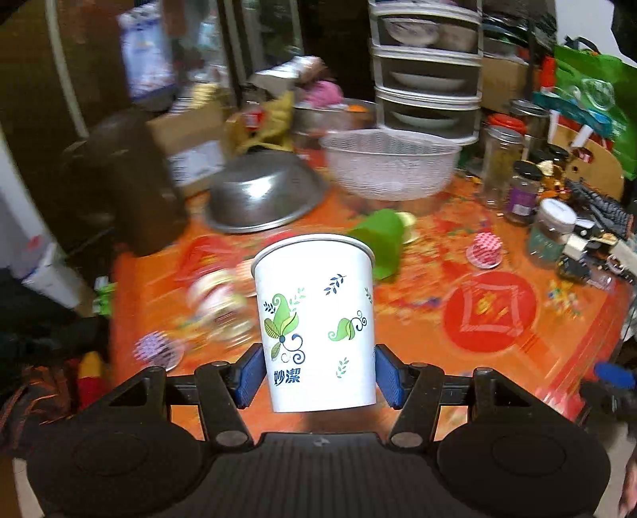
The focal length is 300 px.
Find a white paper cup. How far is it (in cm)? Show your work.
Pixel: (317, 327)
Opposite edges: (310, 234), (326, 410)
Size in pixels = sqrt((326 - 310)^2 + (410 - 234)^2) = 177 px
Real size: about 7.6 cm
Depth = focal length * real size / size in pixels = 300 * 7.6 / 177 = 12.9 cm
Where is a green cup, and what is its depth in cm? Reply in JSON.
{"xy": [380, 239], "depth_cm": 32.9}
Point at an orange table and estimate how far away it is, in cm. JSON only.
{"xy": [419, 356], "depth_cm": 29.3}
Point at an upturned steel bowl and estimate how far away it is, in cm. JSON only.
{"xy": [265, 199], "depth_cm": 47.1}
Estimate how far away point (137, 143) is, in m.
0.37
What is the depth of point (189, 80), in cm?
75.6
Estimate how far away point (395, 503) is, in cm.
4.0
